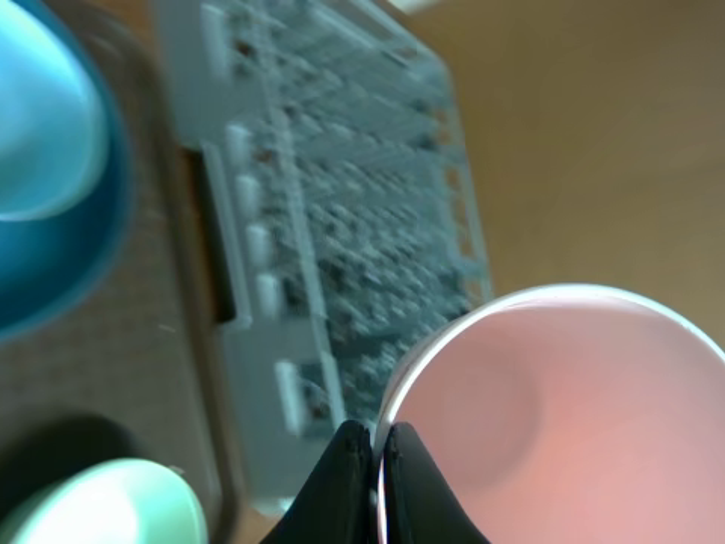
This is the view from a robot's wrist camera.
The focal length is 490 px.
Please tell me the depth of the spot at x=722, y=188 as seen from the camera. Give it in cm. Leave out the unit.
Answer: 75.0
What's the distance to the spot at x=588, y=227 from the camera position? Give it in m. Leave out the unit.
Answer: 0.847
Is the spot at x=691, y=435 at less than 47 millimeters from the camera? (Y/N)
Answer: N
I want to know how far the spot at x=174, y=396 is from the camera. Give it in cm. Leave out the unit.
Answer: 36.2
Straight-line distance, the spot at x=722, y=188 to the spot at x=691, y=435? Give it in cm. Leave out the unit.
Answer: 82.0
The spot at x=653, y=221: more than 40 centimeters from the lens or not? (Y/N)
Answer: Y
